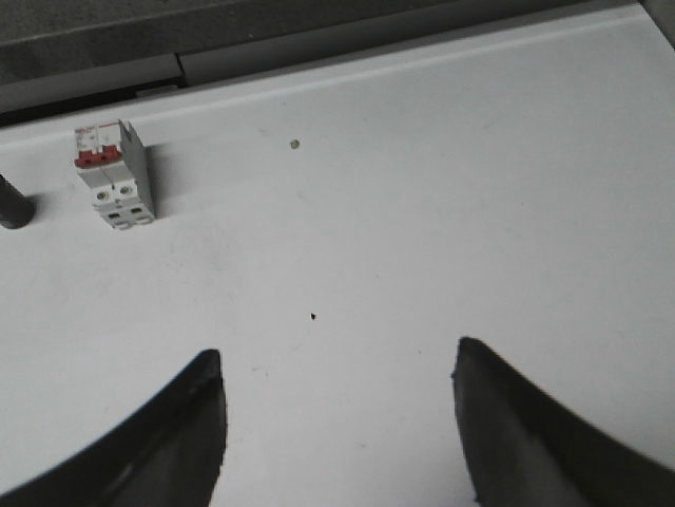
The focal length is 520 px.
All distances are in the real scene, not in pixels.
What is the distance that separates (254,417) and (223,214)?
16.7 centimetres

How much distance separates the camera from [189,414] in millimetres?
88

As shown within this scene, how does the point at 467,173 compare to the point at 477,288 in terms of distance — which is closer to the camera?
the point at 477,288

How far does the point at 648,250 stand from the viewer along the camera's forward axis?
16.37 inches

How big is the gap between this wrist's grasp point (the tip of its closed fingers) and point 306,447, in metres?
0.263

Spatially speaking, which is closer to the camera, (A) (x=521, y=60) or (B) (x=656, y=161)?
(B) (x=656, y=161)

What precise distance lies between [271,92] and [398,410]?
308 millimetres

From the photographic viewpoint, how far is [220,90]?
0.497 metres

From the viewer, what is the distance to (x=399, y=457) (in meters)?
0.351

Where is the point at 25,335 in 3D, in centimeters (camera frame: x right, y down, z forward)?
(-23.3, 7.1, 39.6)

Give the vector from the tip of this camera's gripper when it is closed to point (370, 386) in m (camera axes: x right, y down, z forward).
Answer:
(0.023, 0.072, 0.256)

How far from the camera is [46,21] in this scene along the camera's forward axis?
15.96 inches

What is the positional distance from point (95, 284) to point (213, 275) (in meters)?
0.093

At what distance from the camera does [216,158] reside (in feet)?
1.519

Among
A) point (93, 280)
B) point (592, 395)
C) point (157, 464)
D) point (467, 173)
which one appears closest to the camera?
point (157, 464)

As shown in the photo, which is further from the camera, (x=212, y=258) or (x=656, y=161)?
(x=656, y=161)

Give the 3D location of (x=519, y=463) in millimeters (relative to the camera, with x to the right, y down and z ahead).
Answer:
(28, 34, 80)

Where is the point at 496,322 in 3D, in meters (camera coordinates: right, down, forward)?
(0.122, 0.061, 0.392)

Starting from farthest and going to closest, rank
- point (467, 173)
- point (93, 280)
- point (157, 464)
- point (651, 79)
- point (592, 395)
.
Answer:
point (651, 79)
point (467, 173)
point (93, 280)
point (592, 395)
point (157, 464)

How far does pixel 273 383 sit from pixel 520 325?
188 millimetres

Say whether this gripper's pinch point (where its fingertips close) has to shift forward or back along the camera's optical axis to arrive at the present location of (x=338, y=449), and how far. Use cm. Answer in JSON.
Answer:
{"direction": "forward", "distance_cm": 23.7}

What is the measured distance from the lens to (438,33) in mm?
525

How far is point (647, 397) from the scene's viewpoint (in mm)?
365

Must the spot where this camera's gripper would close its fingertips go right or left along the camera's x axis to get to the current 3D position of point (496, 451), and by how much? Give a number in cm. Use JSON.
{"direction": "right", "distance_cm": 2.5}

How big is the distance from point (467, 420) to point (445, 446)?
274mm

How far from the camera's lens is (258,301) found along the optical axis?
0.403 m

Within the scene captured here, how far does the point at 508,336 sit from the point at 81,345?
319 mm
